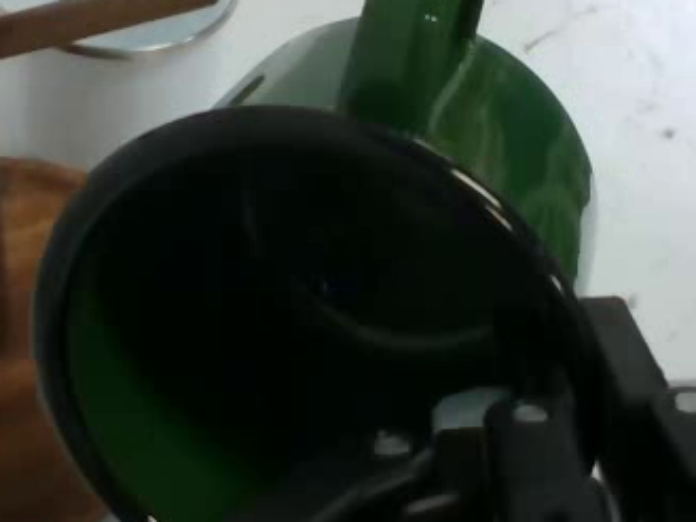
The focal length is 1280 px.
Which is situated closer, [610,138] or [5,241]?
[5,241]

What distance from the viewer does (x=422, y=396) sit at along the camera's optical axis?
24.0cm

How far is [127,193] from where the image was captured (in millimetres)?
186

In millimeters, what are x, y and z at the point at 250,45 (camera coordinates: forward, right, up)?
(502, -38, 85)

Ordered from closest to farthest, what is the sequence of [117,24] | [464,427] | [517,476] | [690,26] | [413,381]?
1. [517,476]
2. [464,427]
3. [413,381]
4. [117,24]
5. [690,26]

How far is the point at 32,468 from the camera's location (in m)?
0.374

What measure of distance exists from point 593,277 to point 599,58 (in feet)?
0.384

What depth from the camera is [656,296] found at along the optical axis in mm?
457

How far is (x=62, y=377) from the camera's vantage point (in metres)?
0.204

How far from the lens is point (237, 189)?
23.8cm

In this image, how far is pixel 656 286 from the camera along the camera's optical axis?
18.14 inches

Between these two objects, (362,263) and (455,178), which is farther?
(362,263)

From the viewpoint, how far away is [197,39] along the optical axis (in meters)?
0.447

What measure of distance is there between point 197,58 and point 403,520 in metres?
0.328

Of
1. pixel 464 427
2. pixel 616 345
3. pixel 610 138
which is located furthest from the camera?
pixel 610 138

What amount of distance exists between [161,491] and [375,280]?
0.057 m

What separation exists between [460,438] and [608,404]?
0.025m

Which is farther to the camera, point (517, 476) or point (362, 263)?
point (362, 263)

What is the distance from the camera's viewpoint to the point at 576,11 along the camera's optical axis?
546 mm

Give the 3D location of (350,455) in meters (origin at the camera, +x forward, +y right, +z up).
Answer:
(0.146, 0.000, -0.022)

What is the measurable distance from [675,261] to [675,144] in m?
0.060

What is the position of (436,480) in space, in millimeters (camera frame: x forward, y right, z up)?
(147, 10, -25)

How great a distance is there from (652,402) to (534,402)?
0.016 meters
